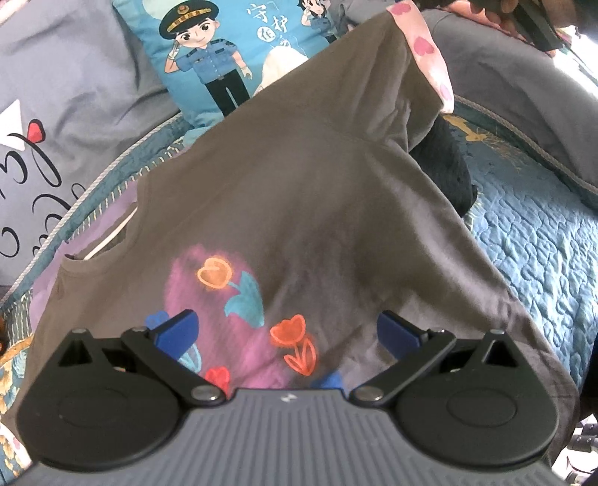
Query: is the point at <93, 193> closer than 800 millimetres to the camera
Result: Yes.
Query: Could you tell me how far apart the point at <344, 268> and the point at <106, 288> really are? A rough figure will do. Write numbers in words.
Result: Two hundred forty millimetres.
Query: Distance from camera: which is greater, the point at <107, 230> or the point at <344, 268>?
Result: The point at <107, 230>.
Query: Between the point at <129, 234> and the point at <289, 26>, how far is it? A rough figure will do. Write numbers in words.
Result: Four hundred forty-six millimetres.
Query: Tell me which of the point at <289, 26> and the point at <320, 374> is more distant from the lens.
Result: The point at <289, 26>.
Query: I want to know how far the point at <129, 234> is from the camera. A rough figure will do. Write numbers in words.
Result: Two hundred fifty-seven millimetres.
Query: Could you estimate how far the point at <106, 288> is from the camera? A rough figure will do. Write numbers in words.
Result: Two hundred thirty-seven millimetres.
